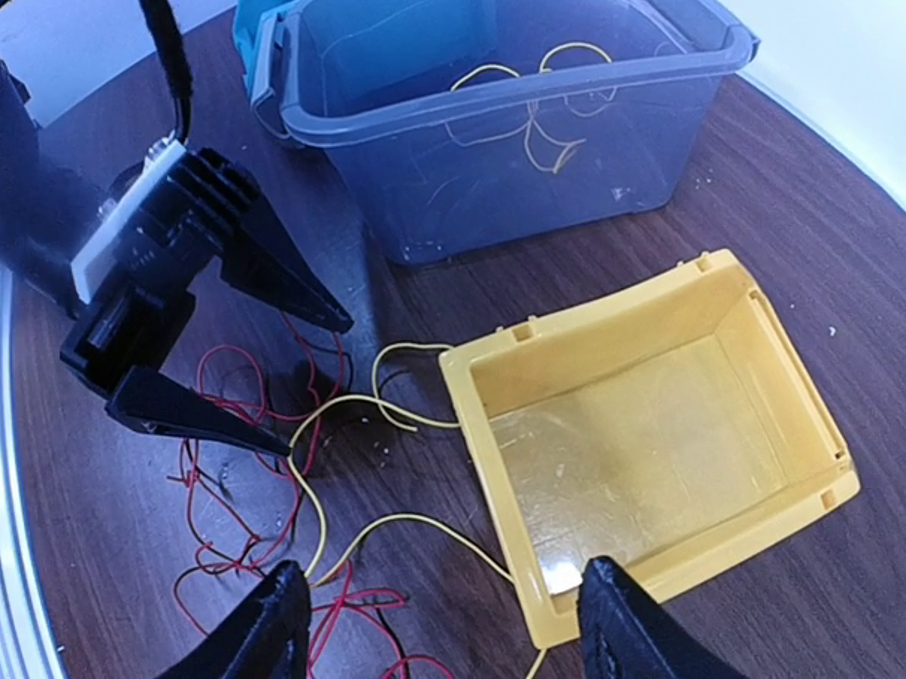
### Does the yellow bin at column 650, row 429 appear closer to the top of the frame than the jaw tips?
yes

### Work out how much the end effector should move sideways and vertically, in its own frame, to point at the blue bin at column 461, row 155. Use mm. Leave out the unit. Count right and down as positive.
9, -64

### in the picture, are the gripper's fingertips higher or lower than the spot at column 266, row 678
higher

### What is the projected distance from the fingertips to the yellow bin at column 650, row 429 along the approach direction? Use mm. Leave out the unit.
138

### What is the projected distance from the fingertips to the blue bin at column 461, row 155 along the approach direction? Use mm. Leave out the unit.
181

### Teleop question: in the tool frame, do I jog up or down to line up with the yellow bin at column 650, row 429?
down

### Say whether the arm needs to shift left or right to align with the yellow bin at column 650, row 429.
right

